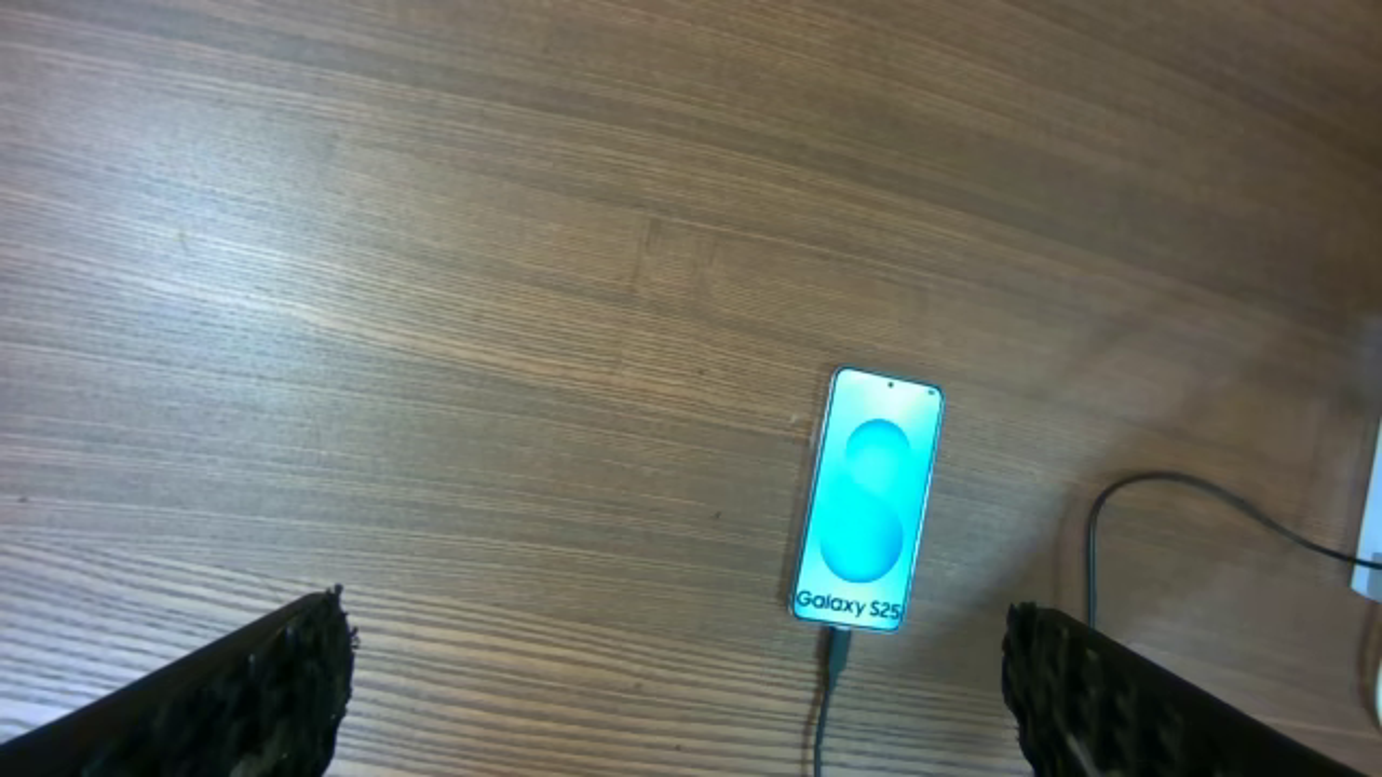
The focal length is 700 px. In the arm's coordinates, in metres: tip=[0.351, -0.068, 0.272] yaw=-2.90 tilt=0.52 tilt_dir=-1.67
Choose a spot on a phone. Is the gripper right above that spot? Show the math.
Phone: at (879, 428)
Where the gripper would land: (586, 470)
Error right in the image ≈ 0.166 m
Error up in the image ≈ 0.024 m
Image right, in the arm's axes = (cos(yaw), sin(yaw)) = (cos(-2.90), sin(-2.90)) = (-0.971, -0.239)
Image up, in the arm's axes = (-sin(yaw), cos(yaw)) = (0.239, -0.971)
Move = error right × image right + error up × image up = 0.166 × (-0.971, -0.239) + 0.024 × (0.239, -0.971) = (-0.155, -0.063) m
New position = tip + move = (0.351, -0.068) + (-0.155, -0.063) = (0.196, -0.131) m
Distance to move = √((-0.155)² + (-0.063)²) = 0.167 m
Lined up (within 0.02 m)? 0.167 ≥ 0.02, so no
